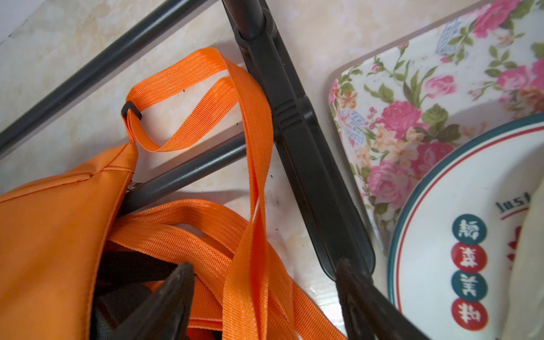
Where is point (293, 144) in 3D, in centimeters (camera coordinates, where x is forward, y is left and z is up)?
(14.0, -2.1, 1.3)

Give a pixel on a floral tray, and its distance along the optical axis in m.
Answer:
(397, 118), 0.153 m

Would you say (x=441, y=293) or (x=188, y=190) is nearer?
(x=441, y=293)

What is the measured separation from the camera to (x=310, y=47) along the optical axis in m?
0.183

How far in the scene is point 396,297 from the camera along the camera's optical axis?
0.407 ft

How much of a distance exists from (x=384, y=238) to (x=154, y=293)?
0.149m

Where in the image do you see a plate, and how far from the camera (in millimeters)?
(471, 206), 127 millimeters

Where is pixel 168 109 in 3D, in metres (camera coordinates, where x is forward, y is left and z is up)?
(0.226, 0.115, 0.060)

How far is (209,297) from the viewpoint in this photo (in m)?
0.148

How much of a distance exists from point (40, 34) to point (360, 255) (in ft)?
1.846

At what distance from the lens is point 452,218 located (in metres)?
0.130

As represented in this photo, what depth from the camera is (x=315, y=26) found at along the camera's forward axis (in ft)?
0.603

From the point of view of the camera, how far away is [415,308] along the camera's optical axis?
0.129 metres

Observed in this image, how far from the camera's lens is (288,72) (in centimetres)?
15.8

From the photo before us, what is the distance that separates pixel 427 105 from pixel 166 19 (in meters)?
0.264

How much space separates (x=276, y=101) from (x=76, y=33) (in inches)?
14.70

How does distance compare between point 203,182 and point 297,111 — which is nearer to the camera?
point 297,111

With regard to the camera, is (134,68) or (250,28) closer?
(250,28)

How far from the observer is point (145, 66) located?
24.4 centimetres
